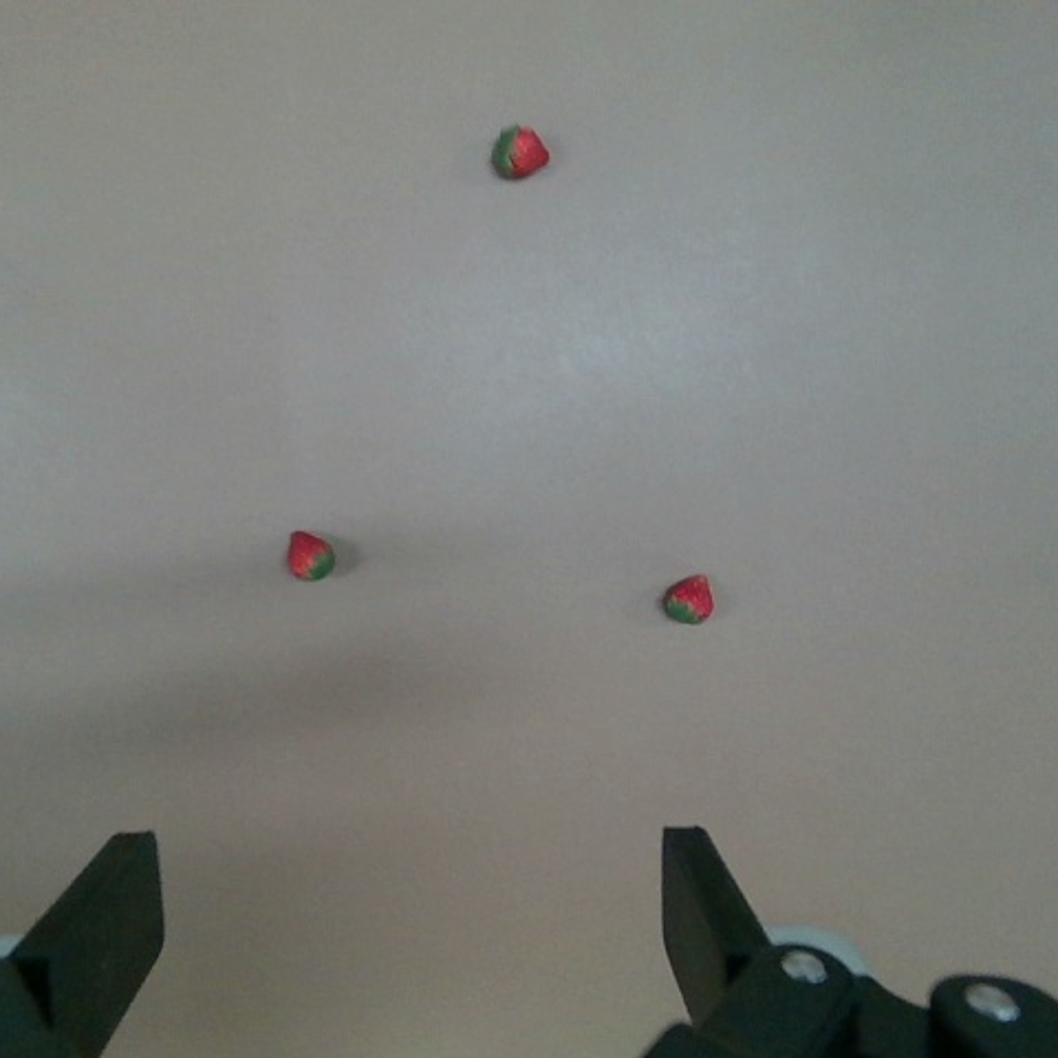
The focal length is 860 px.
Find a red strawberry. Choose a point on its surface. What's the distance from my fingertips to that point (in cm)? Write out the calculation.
Where the fingertips would meet: at (412, 843), depth ≈ 16.4 cm
Red strawberry: at (519, 153), depth ≈ 57.2 cm
Ahead = object depth - fingertip depth = 57.2 - 16.4 = 40.8 cm
Right of the fingertips ≈ 4.5 cm
Down from the fingertips ≈ -31.5 cm
Total distance = sqrt(ahead^2 + right^2 + down^2) = sqrt(40.8^2 + 4.5^2 + (-31.5)^2) = 51.7 cm
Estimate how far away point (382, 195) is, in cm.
59.0
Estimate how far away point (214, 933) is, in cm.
66.8
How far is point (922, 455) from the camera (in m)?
0.616
